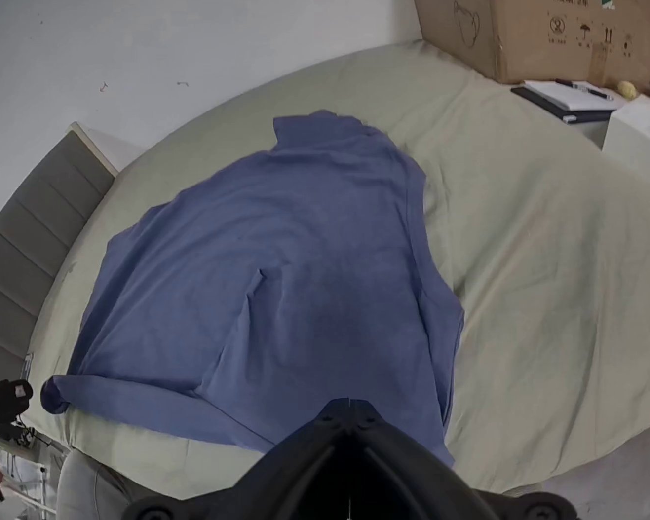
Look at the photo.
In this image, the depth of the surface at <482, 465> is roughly 13.2 cm.
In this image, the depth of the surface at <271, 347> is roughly 23.5 cm.
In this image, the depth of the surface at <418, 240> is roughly 25.3 cm.
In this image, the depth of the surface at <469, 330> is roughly 19.4 cm.
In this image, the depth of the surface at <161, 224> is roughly 45.8 cm.
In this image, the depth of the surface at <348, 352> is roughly 21.0 cm.
